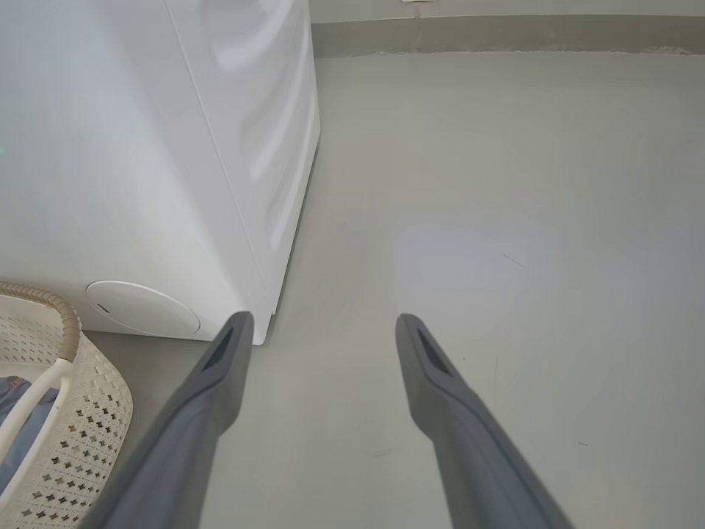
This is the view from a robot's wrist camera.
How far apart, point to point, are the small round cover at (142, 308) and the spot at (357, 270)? ~23cm
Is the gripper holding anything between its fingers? No, it's empty.
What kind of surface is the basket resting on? A smooth grey floor
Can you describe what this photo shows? A white appliance that looks like a washing machine stands on a smooth grey floor, with a cream perforated basket holding some bluish fabric at the lower left. Two grey gripper fingers reach in from the bottom edge. The rest of the floor is mostly empty up to the wall at the back.
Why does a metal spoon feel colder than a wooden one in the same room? Metal conducts heat away from your hand faster than wood does.
